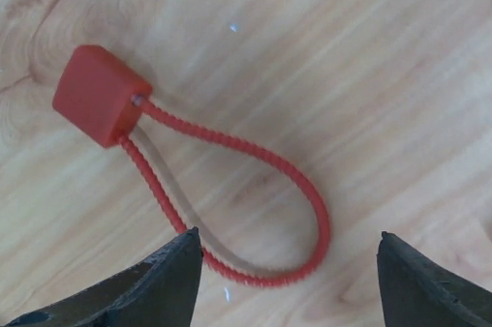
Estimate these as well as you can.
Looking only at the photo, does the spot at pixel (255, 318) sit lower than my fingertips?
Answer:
yes
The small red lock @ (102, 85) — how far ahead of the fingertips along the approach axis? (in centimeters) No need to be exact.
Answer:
6
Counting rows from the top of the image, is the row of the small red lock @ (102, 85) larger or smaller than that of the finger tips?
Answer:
smaller
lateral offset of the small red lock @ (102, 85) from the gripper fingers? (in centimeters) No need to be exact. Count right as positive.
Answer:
-8
